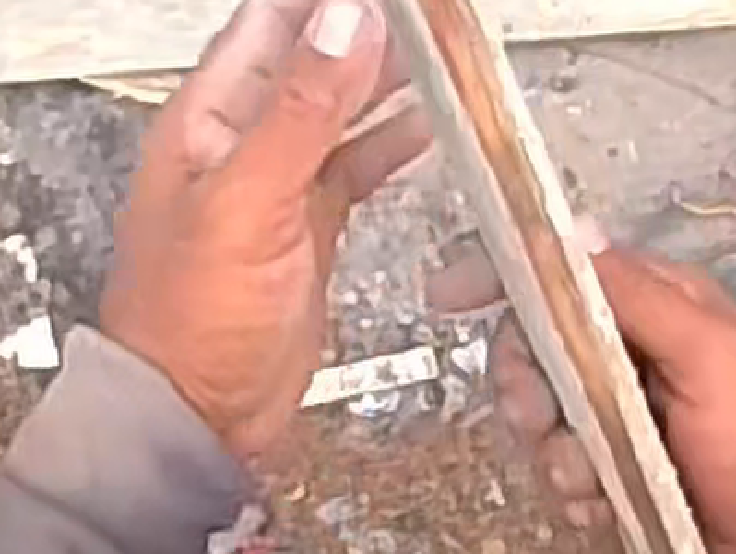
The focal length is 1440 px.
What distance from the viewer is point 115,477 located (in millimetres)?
405

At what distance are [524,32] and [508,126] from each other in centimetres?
90.2

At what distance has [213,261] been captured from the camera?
0.40m

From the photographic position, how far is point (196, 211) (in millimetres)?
405

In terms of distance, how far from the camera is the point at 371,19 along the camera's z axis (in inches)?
15.58

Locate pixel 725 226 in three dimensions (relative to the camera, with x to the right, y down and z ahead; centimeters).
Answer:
(33.3, -4.7, 131.7)

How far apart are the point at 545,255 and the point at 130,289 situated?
4.65 inches

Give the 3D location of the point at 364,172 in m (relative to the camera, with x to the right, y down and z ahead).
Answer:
(-0.001, -0.036, 0.507)

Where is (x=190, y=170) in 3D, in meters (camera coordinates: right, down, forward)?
(-0.050, -0.031, 0.422)

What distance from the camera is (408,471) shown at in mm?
1328

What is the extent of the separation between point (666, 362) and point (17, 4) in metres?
0.95

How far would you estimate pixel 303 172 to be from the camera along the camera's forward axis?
0.40 metres

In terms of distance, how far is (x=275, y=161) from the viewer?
1.302 feet

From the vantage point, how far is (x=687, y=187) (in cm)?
131.4

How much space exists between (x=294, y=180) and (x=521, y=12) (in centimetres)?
91.6

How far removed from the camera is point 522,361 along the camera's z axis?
490 millimetres
